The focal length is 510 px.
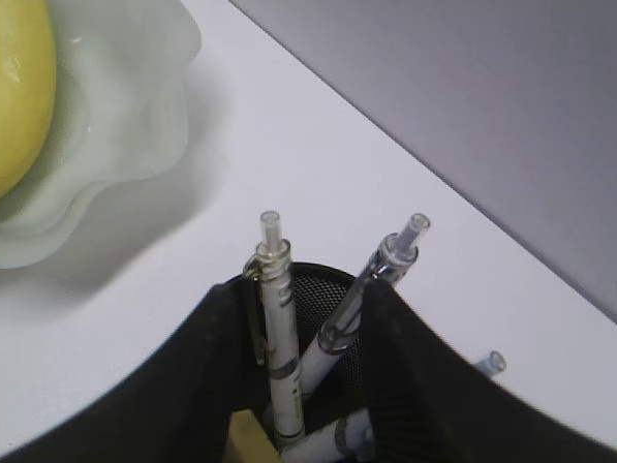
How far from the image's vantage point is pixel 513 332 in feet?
0.870

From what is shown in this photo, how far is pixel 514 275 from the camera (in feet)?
0.915

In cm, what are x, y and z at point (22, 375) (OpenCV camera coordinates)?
(-12.0, 6.0, 21.6)

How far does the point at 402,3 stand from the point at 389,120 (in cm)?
7.4

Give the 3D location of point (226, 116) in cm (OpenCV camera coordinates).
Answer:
(-4.6, -6.6, 28.6)

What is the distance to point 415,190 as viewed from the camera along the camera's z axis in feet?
0.955

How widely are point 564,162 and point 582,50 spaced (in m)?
0.057

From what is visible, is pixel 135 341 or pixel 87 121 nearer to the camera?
pixel 135 341

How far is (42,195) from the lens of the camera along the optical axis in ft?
0.834

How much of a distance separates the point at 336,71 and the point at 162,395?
268 millimetres

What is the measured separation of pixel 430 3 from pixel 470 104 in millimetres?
54

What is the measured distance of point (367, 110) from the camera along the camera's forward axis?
312mm

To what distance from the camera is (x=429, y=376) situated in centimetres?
8.0

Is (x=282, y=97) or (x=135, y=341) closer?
(x=135, y=341)

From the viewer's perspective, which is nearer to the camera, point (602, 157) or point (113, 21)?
point (602, 157)

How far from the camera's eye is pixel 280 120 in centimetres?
29.3

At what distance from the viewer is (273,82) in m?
0.302

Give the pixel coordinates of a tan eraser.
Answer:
(248,450)
